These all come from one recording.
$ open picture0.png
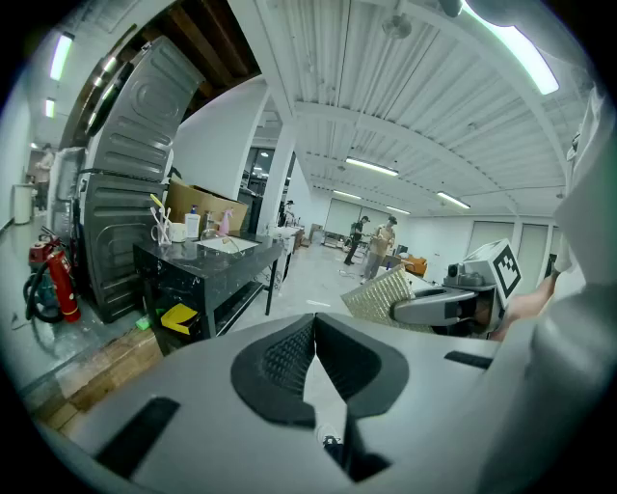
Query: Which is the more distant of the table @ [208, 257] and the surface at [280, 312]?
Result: the surface at [280, 312]
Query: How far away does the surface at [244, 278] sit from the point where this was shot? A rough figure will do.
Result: 2 feet
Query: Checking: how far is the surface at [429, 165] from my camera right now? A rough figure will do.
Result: 8 feet
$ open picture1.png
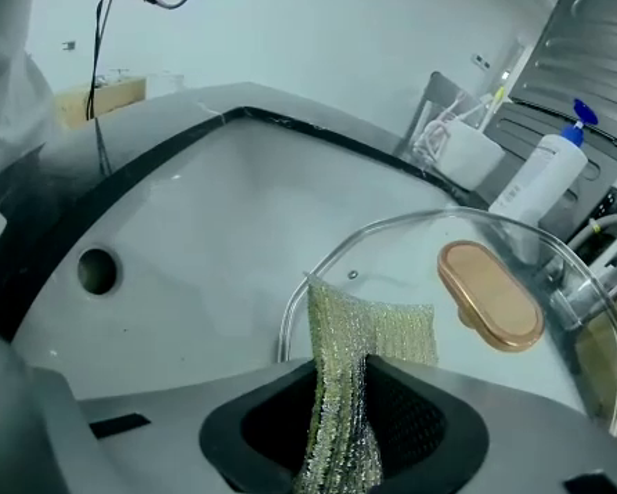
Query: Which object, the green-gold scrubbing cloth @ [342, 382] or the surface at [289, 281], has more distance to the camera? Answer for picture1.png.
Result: the surface at [289, 281]
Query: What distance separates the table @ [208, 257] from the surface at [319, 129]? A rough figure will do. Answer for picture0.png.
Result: 10 feet
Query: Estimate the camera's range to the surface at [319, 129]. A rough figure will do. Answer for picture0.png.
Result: 8 feet
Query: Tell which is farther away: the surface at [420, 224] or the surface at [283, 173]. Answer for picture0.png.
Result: the surface at [420, 224]
